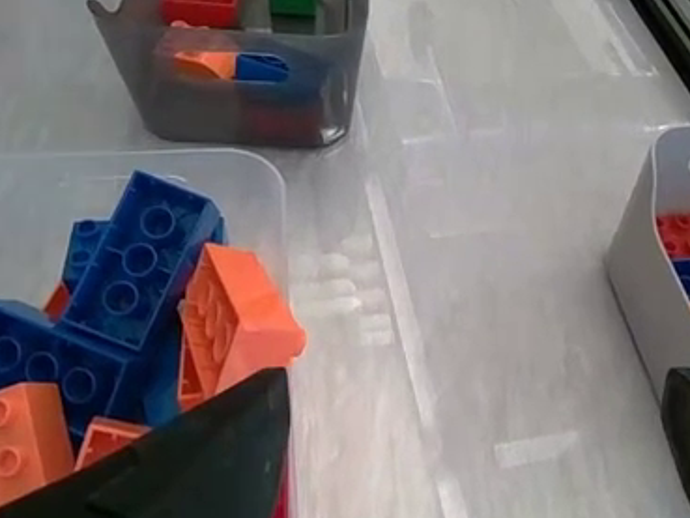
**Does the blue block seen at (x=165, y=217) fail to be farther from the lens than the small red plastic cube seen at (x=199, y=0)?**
yes

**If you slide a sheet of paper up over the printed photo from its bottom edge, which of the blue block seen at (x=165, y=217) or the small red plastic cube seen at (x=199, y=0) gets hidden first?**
the blue block

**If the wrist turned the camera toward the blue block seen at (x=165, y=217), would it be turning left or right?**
left

